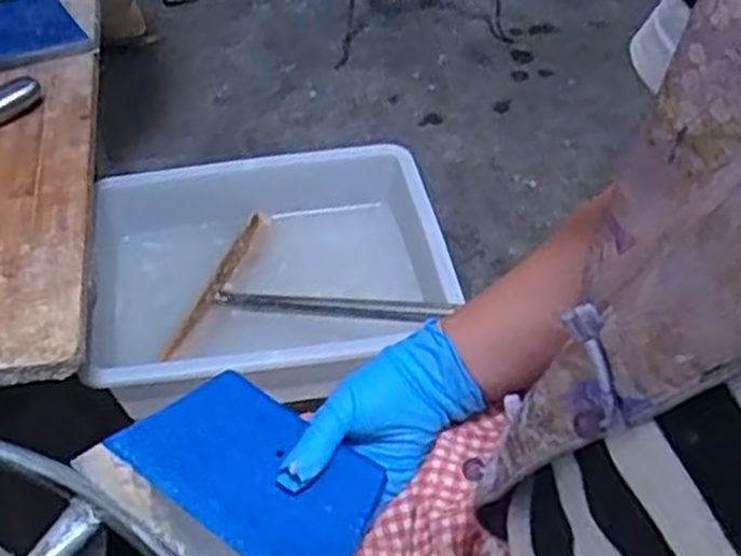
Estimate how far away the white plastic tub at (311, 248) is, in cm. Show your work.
Opposite edges: (91, 314), (454, 264)
Physical span: about 38.1 cm
Apparent span = sqrt((454 - 91)^2 + (314 - 264)^2) = 366 px
Focal length: about 830 px
Depth = focal length * physical span / apparent span = 830 * 38.1 / 366 = 86.4 cm
